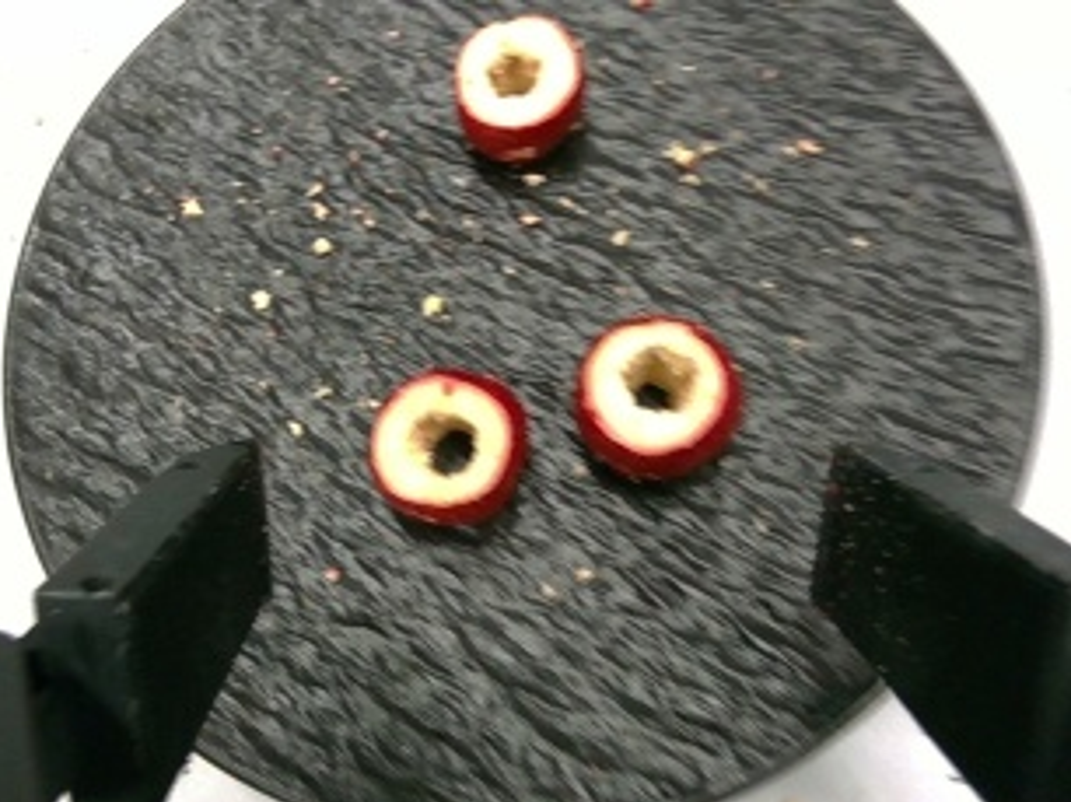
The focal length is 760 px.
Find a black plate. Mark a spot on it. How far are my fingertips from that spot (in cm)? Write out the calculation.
Where the fingertips would meet: at (534, 477), depth ≈ 11.2 cm
Black plate: at (855, 264), depth ≈ 15.1 cm
Ahead = object depth − fingertip depth = 15.1 − 11.2 = 3.9 cm
Right of the fingertips ≈ 6.8 cm
Down from the fingertips ≈ -4.0 cm
Straight-line distance = √(ahead² + right² + down²) = √(3.9² + 6.8² + (-4.0)²) = 8.8 cm
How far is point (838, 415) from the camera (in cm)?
14.5
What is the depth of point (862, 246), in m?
0.152
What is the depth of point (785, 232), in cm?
15.7
